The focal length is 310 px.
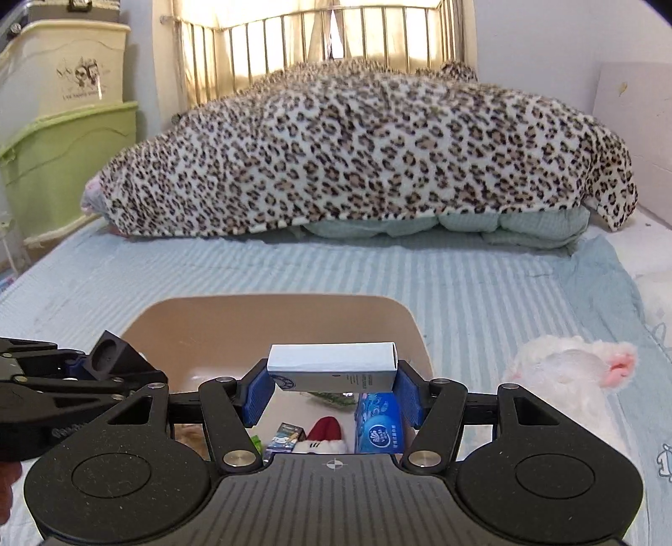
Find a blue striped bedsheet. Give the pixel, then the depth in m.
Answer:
(483, 286), 0.497 m

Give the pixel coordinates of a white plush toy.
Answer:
[567, 378]

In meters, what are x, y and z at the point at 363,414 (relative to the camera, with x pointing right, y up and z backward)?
(0.025, -0.102, -0.255)

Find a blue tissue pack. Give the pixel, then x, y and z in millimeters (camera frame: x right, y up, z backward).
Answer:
(380, 424), at (39, -106, -240)

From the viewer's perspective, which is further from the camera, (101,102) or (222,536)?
(101,102)

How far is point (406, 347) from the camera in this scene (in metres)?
0.293

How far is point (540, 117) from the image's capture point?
0.446 meters

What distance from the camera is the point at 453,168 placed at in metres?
0.528

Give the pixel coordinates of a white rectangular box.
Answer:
(332, 366)

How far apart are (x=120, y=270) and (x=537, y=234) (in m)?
0.960

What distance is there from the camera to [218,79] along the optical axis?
1.520 meters

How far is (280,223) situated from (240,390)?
59.2cm

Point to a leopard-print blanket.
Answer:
[357,156]

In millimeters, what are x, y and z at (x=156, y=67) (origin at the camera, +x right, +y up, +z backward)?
(-848, 1093, -1030)

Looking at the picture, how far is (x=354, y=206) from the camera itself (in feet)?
1.994

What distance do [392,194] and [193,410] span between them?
1.855 feet

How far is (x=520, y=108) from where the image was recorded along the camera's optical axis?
45.8cm

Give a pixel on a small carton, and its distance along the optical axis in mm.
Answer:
(286, 437), 277 mm

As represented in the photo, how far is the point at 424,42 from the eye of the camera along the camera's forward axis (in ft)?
4.245

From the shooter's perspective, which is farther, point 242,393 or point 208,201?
point 208,201

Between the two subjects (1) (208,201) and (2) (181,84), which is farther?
(2) (181,84)

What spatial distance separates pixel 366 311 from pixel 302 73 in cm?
131.3

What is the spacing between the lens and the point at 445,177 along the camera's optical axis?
540 millimetres
